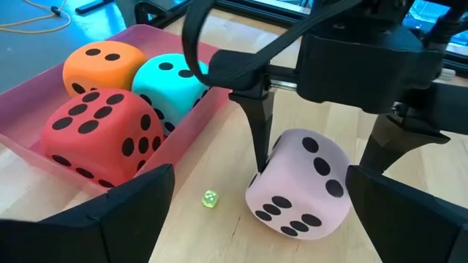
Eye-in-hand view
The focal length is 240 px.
In the camera image, which side of the orange soft cube located at (99, 65), left or right, is the one nearer the gripper?
Right
Does the left half of the photo contain more or less of the red soft cube located at (99, 139) than the right half?
More
To shift a zoomed-in viewing window from the orange soft cube located at (99, 65) over to the green soft cube located at (170, 80), would the window move right or left?
Right
Which gripper side, right or left, should face away from the green soft cube located at (170, 80) for a sideways push, as the camera sees it?
Right
